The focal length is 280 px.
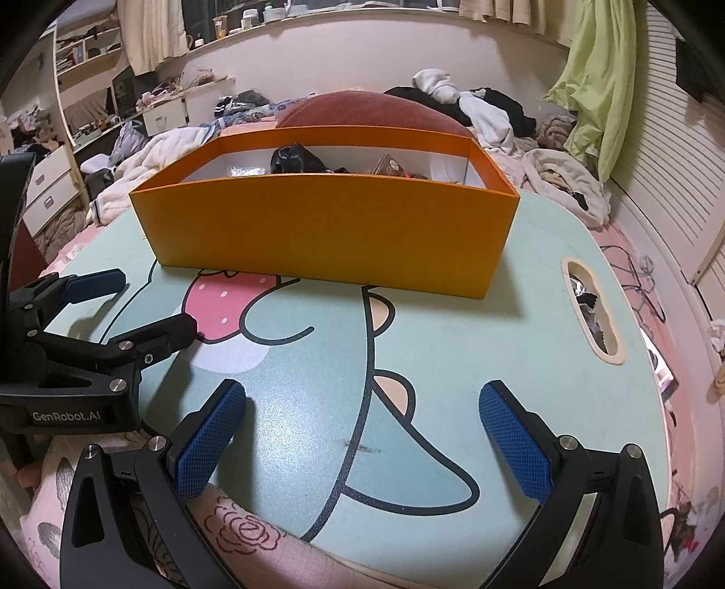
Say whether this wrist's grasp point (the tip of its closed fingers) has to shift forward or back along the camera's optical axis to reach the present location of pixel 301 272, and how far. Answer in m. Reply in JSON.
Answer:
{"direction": "forward", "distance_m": 0.033}

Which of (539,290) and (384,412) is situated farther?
(539,290)

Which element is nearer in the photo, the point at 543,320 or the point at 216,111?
the point at 543,320

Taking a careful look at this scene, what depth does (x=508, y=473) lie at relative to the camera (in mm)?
88

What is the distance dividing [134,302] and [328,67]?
4.830ft

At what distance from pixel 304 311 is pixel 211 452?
9.1 centimetres

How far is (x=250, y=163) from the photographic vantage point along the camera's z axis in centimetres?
23.4

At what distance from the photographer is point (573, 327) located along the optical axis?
5.47 inches

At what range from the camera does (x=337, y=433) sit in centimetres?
10.5

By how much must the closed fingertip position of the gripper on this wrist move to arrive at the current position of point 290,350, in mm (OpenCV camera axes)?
(-36, -14, 3)

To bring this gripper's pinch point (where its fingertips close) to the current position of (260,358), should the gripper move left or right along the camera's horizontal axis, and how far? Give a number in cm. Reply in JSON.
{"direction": "left", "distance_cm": 5.1}

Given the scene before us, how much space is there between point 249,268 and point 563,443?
0.598 feet

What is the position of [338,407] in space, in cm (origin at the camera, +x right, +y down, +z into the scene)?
(-1.0, 4.4, 11.3)

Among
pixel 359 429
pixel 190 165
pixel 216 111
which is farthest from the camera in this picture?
pixel 216 111

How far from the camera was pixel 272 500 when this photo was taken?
0.274 ft

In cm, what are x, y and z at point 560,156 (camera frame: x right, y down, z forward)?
(59.2, -44.0, 58.4)

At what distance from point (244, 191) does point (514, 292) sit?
0.168m

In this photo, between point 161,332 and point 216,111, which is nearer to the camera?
point 161,332

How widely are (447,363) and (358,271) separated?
0.226 ft

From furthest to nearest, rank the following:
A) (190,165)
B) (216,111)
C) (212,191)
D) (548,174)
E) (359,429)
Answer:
(216,111) > (548,174) > (190,165) > (212,191) > (359,429)

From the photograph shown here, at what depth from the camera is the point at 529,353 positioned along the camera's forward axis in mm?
128

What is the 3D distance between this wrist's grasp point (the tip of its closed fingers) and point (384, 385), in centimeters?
1.3

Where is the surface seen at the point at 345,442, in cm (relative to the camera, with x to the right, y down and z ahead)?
(-0.7, 5.6, 10.2)

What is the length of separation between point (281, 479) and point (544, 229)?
10.87 inches

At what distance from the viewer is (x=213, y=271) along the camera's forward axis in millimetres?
173

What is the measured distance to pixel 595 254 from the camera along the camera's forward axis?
0.631 feet

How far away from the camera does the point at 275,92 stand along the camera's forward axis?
1.168m
